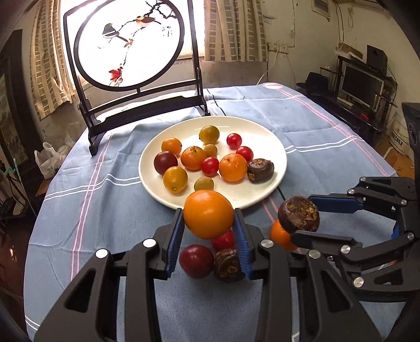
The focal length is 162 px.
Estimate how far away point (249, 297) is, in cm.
13.3
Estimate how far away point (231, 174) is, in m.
0.23
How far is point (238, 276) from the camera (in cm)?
14.0
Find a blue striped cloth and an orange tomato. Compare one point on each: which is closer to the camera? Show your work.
Blue striped cloth: at (86, 200), depth ≈ 24.5 cm
Orange tomato: at (207, 217), depth ≈ 10.0 cm
Comparison: 10.0 < 24.5
Closer: orange tomato
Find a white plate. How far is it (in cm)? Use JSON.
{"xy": [265, 136], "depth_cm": 30.3}
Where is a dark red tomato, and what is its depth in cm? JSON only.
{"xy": [196, 260], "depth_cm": 14.5}
